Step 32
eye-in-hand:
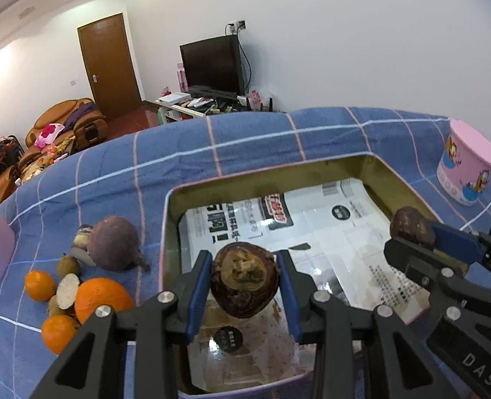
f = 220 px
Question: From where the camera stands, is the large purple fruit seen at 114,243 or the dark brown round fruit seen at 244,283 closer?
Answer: the dark brown round fruit

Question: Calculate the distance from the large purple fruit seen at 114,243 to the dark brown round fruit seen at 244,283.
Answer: 11.5 centimetres

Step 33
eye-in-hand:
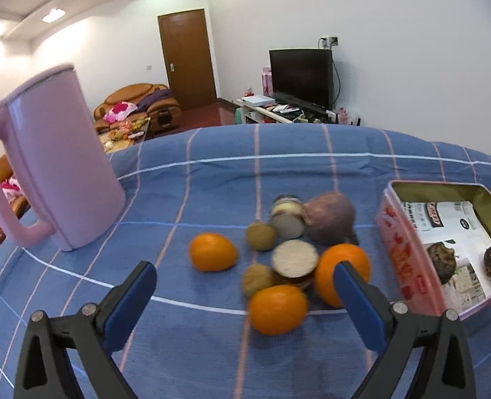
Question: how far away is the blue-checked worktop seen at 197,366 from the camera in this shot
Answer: 11.3 centimetres

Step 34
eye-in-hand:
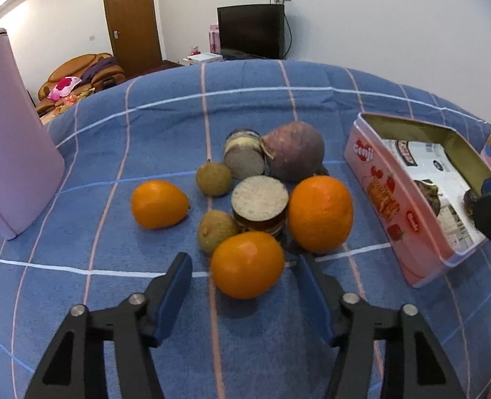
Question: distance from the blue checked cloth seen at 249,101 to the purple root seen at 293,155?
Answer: 9.4 centimetres

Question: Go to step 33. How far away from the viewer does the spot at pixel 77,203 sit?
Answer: 19.6 centimetres

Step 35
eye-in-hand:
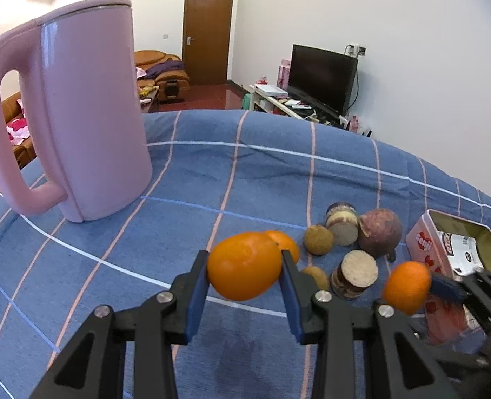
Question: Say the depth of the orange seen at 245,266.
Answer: 9.5 centimetres

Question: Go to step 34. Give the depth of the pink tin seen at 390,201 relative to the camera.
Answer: 13.2 centimetres

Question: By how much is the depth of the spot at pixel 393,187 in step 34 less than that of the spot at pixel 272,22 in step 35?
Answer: 189.8 centimetres

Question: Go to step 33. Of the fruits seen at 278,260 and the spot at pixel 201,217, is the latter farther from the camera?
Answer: yes

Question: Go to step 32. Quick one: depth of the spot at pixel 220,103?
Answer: 143.6 centimetres

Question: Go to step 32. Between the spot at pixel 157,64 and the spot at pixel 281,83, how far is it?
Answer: 226.7 centimetres

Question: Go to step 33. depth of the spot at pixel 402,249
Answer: 14.3 centimetres

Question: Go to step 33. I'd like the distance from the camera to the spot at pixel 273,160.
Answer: 24.8 centimetres

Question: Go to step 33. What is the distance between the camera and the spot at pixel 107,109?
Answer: 278.3 centimetres

